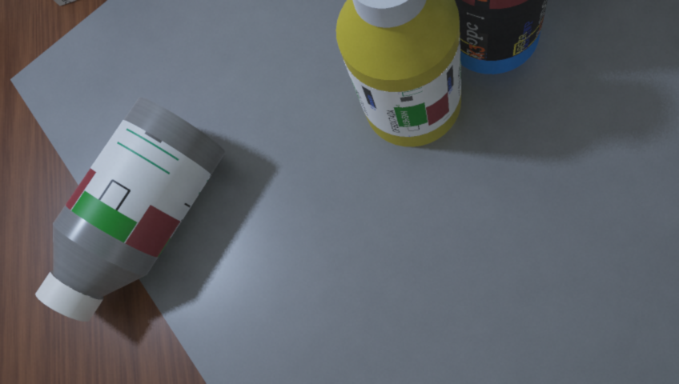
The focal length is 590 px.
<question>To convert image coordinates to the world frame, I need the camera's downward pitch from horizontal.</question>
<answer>~69°</answer>
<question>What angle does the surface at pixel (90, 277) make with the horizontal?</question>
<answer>~53°</answer>
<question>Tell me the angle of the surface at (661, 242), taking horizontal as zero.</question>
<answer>~0°</answer>
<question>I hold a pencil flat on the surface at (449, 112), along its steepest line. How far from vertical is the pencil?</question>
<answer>~0°</answer>
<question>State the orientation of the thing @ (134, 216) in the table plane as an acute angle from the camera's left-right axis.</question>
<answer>~59°</answer>
